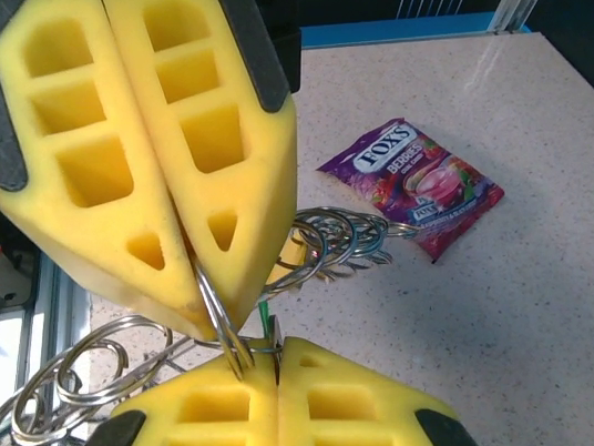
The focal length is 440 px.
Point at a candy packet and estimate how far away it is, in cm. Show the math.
Location: (423, 186)
Edges: (359, 138), (469, 226)
Apparent span = √((469 - 359)² + (226 - 138)²) = 141 px
Physical span ≈ 16.1 cm
Distance = focal length · physical span / apparent span = 440 · 16.1 / 141 = 50.2 cm
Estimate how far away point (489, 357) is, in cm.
39.0
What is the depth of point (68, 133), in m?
0.070
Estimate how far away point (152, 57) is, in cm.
7.4
